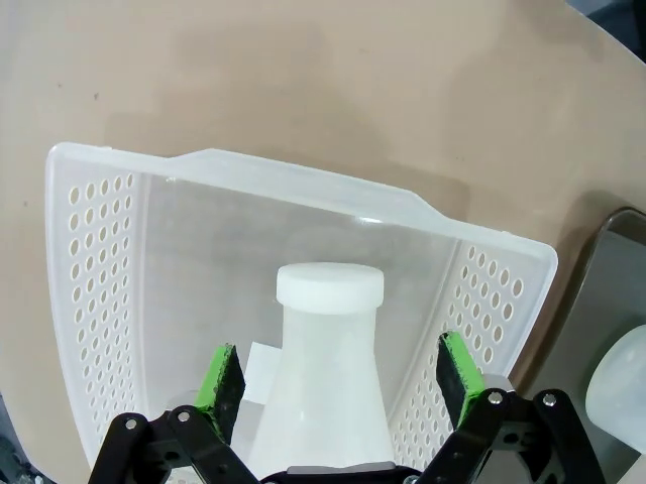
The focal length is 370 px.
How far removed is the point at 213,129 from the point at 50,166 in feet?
0.294

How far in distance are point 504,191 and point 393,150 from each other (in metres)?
0.071

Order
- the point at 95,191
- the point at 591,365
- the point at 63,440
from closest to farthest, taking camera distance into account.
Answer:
the point at 95,191 → the point at 591,365 → the point at 63,440

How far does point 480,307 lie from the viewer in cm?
17.2

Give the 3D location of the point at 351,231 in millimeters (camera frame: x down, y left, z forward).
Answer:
(-8, -16, 198)

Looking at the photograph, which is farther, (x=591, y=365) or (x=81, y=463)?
(x=81, y=463)

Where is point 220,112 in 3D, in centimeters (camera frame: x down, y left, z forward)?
(-7.1, 5.4, 17.9)

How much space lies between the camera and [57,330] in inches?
5.30

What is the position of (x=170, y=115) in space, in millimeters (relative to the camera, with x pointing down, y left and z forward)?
(-71, 83, 179)

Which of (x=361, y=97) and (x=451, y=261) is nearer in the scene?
(x=361, y=97)

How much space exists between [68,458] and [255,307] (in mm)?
298

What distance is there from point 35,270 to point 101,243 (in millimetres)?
105

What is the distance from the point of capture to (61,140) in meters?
0.179

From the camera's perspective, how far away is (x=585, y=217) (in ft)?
0.648

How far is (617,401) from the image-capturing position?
0.638ft

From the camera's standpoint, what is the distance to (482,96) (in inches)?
6.97

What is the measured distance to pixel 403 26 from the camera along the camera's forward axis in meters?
0.166

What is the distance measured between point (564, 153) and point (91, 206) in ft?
0.856

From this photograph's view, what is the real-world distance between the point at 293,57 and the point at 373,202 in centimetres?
10.3

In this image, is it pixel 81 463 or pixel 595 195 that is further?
pixel 81 463

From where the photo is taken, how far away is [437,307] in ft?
0.694

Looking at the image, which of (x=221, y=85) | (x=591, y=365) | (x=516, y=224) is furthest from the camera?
(x=591, y=365)

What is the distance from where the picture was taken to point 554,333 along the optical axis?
0.711ft
